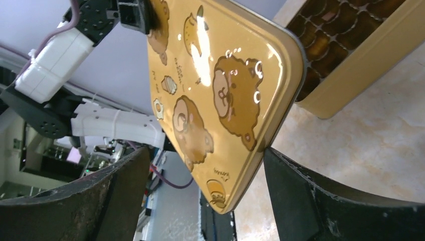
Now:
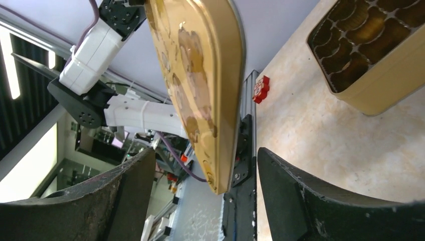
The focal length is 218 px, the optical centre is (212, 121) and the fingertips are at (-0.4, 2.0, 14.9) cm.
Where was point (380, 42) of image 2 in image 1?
[326, 59]
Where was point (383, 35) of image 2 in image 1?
[328, 54]
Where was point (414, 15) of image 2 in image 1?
[348, 39]
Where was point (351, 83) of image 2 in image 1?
[308, 93]
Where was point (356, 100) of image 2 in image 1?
[312, 107]
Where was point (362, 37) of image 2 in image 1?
[313, 53]
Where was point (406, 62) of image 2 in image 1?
[347, 76]
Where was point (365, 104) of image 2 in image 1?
[319, 110]
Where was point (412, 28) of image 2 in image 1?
[348, 50]
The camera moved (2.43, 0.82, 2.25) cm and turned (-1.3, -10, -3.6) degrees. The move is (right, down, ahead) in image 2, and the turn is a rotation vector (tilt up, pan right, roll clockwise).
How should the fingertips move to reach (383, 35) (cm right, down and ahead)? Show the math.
Match in image 1: (328, 54)
Lens distortion: small
Corrected for the turn = (328, 54) rotated by (1.3, 10, 3.6) degrees = (389, 50)
Parallax in y = 50 - 35 = 15 px
Pixels from centre = 50 - 121 = -71 px
Depth = (focal length * move down - pixels from centre * move ahead) / parallax = (218 * 0.82 - (-71) * 2.25) / 15 = (178.76 - (-159.75)) / 15 = 338.51 / 15 = 22.6 cm
Right of the camera: about 18.0 cm
Down from the camera: about -9.1 cm
Offset = (right, down, depth) - fingertips = (18.0, -9.1, 22.6) - (-0.4, 2.0, 14.9) = (18.4, -11.1, 7.7) cm
Between the fingers? no
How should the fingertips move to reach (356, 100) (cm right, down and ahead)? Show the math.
Match in image 1: (312, 107)
Lens distortion: small
Corrected for the turn = (312, 107) rotated by (1.3, 10, 3.6) degrees = (364, 109)
Parallax in y = 109 - 100 = 9 px, too small to triangulate
Depth: about 24.5 cm
Right of the camera: about 16.4 cm
Down from the camera: about -2.4 cm
Offset = (right, down, depth) - fingertips = (16.4, -2.4, 24.5) - (-0.4, 2.0, 14.9) = (16.8, -4.4, 9.6) cm
Between the fingers? no
